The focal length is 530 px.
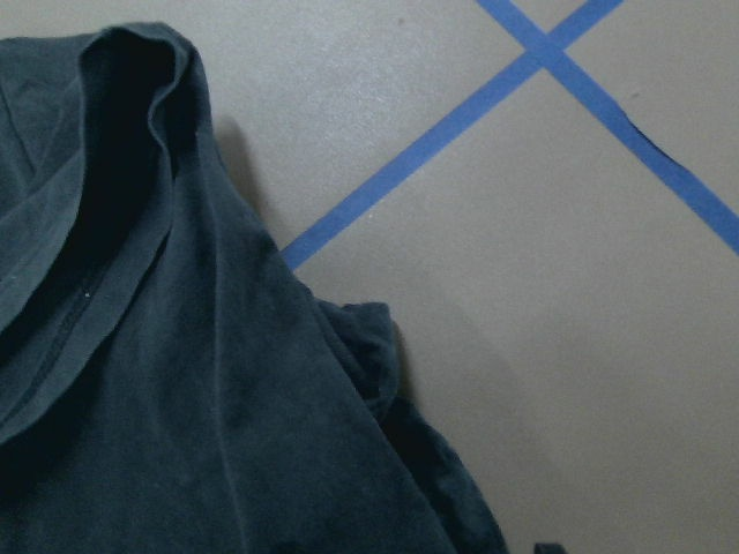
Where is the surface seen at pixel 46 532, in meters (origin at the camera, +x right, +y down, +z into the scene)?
(-0.125, 0.100, 0.205)

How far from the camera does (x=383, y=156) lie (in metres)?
0.22

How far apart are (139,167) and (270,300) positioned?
8.2 centimetres

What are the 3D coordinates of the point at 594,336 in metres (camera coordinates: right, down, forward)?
(0.081, 0.022, 0.193)

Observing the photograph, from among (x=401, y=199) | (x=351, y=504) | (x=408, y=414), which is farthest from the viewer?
(x=401, y=199)

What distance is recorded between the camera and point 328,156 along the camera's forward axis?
224 mm

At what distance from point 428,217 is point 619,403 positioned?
0.10m

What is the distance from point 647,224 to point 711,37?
0.262ft

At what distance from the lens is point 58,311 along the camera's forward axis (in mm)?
212

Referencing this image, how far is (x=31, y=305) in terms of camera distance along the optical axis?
20.9 centimetres

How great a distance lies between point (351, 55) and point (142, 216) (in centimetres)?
11.1

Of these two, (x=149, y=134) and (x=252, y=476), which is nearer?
(x=252, y=476)

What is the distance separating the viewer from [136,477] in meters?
0.20

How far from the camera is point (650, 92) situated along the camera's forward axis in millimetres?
206

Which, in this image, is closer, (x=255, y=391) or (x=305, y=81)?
(x=255, y=391)

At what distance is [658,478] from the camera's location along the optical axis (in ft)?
0.59

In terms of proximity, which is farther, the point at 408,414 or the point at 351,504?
the point at 408,414

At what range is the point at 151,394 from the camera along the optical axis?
0.20 m

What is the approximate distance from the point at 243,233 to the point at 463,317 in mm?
87

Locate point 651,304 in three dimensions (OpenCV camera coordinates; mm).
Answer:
(101, 10, 192)

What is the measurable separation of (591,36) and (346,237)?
0.418 feet

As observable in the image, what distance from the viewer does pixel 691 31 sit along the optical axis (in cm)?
20.7

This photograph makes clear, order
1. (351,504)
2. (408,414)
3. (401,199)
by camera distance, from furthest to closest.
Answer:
(401,199), (408,414), (351,504)
